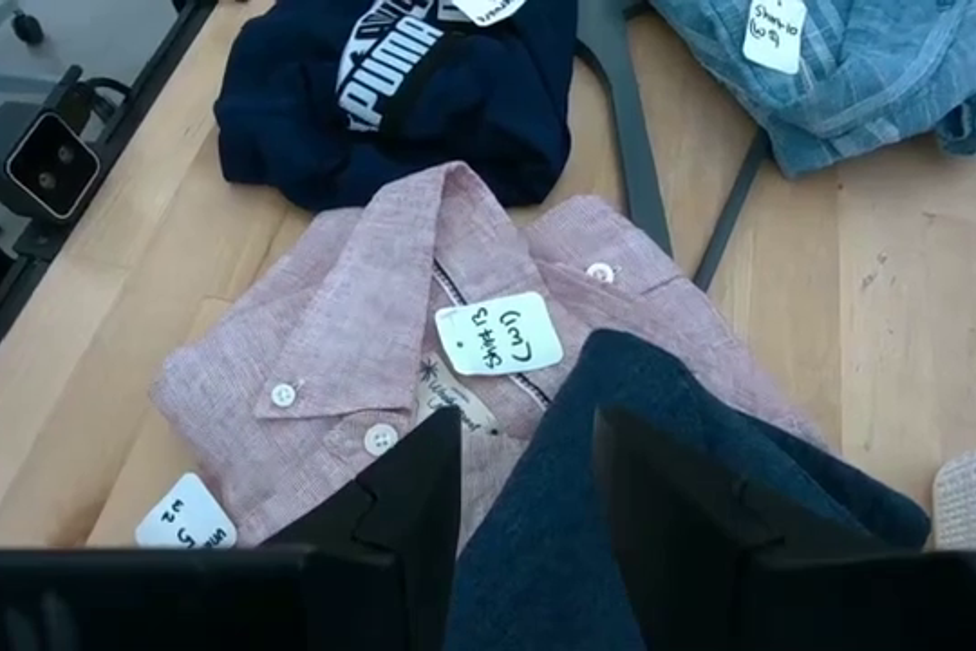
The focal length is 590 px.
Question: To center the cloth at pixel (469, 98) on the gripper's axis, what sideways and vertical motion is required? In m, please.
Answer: To center the cloth at pixel (469, 98) on the tool axis, the gripper moves 0.011 m to the left and 0.062 m up.

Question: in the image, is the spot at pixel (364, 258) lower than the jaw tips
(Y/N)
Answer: N.

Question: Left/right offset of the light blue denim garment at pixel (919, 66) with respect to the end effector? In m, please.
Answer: 0.221 m to the right, roughly.

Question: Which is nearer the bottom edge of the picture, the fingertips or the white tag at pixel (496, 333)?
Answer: The fingertips are nearer the bottom of the picture than the white tag at pixel (496, 333).

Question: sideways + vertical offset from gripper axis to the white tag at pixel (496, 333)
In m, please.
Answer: The gripper should go 0.001 m to the right and 0.034 m down.

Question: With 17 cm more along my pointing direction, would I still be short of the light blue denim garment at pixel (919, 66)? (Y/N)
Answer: Y

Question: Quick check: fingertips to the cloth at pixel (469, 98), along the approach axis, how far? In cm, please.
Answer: Still 25.1 cm.

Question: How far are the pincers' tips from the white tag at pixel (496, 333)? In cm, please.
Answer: My estimate: 14.0 cm.

